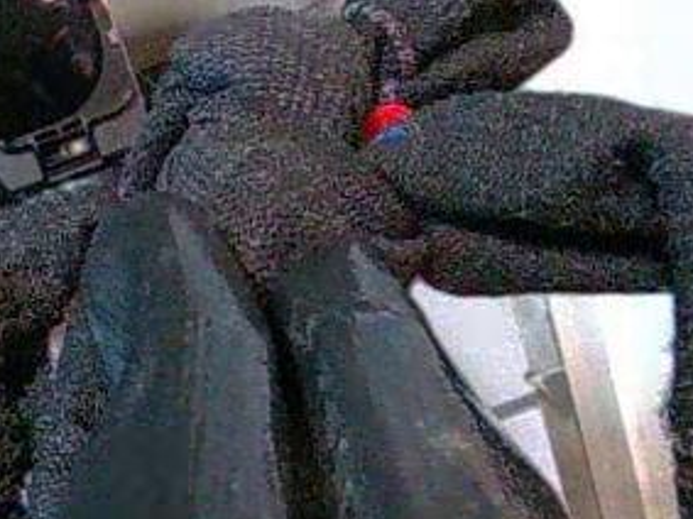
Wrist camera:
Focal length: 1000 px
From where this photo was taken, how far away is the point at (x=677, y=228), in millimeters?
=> Around 97 millimeters.
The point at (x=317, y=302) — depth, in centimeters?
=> Around 8.1 centimeters.
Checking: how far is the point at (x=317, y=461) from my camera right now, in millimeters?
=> Around 69 millimeters.
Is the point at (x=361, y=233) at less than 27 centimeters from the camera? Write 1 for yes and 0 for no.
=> 1
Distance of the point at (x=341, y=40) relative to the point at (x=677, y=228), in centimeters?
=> Around 4.8 centimeters.
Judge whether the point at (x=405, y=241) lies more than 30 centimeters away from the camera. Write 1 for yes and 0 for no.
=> 0
